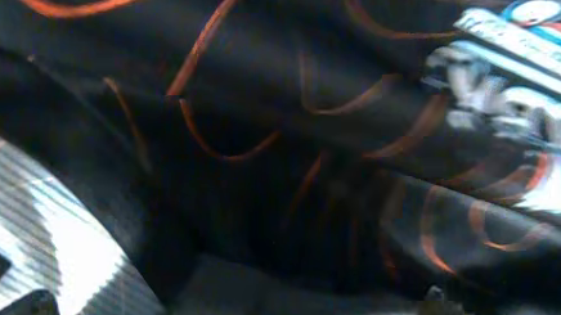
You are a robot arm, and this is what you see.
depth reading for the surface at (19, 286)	9.3 centimeters.
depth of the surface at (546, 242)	13.7 centimeters.
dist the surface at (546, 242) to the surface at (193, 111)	11.7 centimeters.
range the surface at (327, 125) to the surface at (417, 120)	2.3 centimeters.
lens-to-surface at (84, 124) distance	8.9 centimeters.
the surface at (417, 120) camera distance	10.7 centimeters.
